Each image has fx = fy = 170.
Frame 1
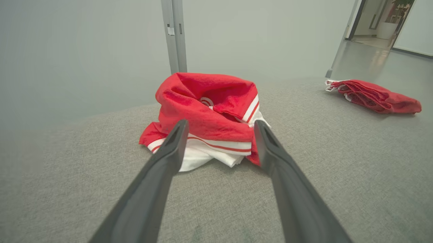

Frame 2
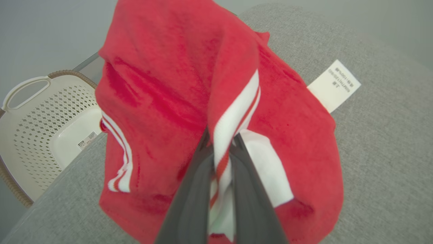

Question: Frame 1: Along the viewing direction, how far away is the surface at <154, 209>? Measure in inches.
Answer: It's roughly 2.4in from the lens.

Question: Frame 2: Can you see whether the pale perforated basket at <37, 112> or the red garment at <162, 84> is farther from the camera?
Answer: The pale perforated basket, by depth.

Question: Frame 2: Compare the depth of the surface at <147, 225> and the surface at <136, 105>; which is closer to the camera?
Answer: Looks like the surface at <147, 225>.

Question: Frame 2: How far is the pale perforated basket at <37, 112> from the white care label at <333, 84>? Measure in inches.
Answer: It's about 25.0in.

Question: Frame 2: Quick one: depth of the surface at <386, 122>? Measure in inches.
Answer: The camera is 5.6in from the surface at <386, 122>.

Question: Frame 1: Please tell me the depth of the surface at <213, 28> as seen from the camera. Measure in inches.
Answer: The depth is 25.5in.

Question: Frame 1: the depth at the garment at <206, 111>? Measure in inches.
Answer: Approximately 8.4in.

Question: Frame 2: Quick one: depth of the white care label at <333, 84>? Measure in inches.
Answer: Approximately 4.4in.

